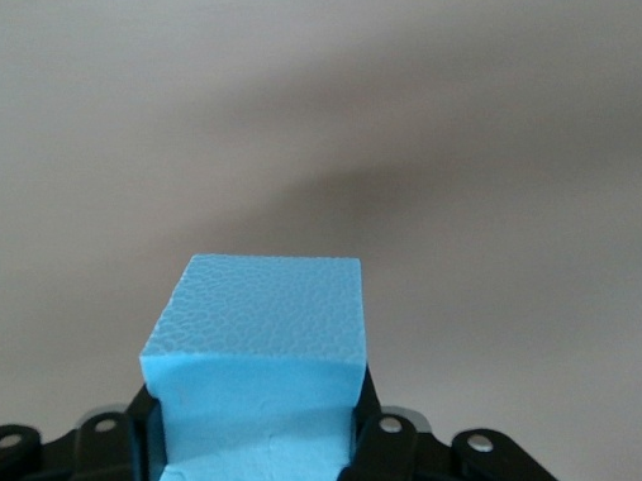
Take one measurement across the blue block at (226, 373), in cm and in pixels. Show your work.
Real size ~ 5.7 cm
Edge pixels: (143, 373), (364, 373)
Apparent size = 364 - 143 = 221 px
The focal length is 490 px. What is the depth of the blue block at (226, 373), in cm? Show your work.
Distance = focal length * real size / apparent size = 490 * 5.7 / 221 = 12.6 cm
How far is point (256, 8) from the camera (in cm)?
28.8
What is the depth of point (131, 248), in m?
0.348
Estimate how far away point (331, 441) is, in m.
0.131
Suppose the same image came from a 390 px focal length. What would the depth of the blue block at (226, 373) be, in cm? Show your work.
Distance = focal length * real size / apparent size = 390 * 5.7 / 221 = 10.1 cm
